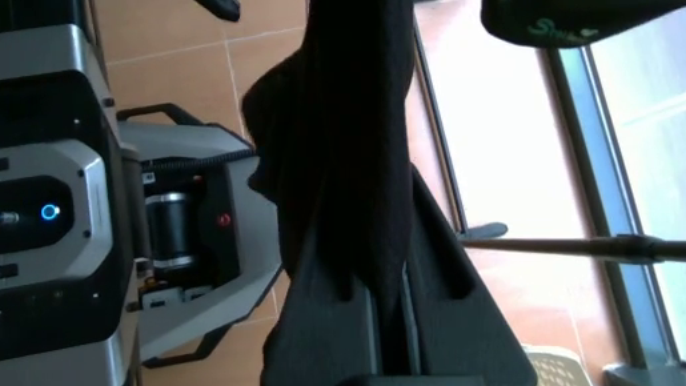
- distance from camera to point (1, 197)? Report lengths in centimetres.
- Approximately 42.1 centimeters
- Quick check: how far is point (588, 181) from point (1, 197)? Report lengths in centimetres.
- Approximately 127.5 centimeters
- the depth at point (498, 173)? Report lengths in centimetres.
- Approximately 122.7 centimeters
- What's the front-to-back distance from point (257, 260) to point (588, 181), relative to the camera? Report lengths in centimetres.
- Approximately 22.5 centimeters
